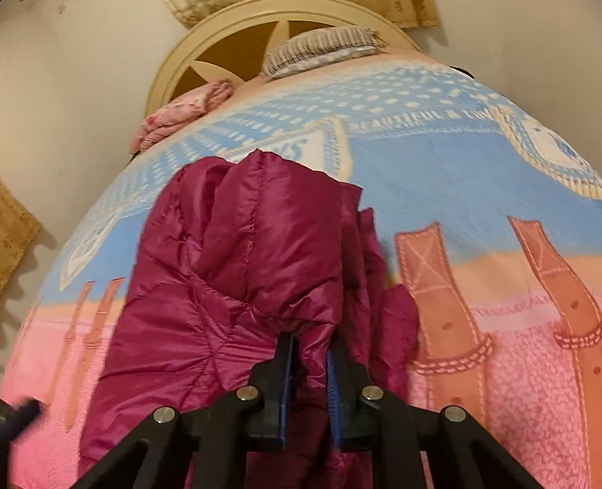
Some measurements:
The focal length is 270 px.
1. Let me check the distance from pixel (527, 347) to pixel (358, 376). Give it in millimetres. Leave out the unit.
141
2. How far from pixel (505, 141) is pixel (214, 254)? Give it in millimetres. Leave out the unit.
405
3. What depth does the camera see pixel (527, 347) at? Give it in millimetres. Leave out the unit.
124
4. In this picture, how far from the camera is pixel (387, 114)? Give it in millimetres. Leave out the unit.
445
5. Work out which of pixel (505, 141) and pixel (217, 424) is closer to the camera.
pixel (217, 424)
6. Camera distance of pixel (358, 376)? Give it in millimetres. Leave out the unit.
82
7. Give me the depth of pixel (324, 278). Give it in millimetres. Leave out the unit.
124
